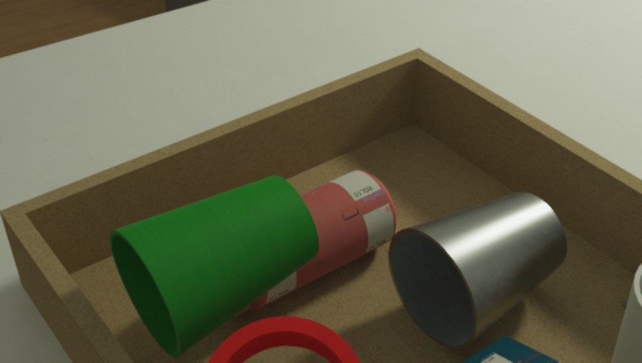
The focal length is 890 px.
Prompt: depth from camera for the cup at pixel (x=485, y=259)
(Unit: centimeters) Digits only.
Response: 58.9

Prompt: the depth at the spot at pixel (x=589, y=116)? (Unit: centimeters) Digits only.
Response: 87.0

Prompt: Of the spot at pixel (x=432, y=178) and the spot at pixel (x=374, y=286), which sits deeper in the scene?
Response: spot at pixel (x=432, y=178)

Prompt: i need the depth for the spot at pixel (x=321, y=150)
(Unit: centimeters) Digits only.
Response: 80.0

